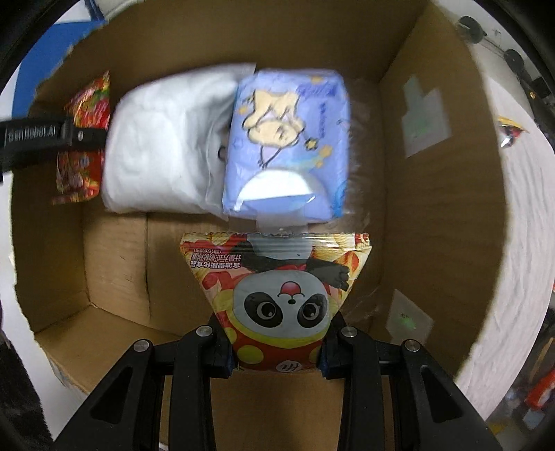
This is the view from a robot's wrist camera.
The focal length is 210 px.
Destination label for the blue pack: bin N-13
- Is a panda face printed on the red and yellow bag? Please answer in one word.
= Yes
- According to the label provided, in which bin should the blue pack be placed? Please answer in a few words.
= Bin N-13
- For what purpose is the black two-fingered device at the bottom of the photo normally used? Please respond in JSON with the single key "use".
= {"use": "gripping and holding objects"}
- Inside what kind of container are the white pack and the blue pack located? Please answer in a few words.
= An open cardboard box
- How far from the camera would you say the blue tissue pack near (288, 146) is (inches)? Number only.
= 4.3
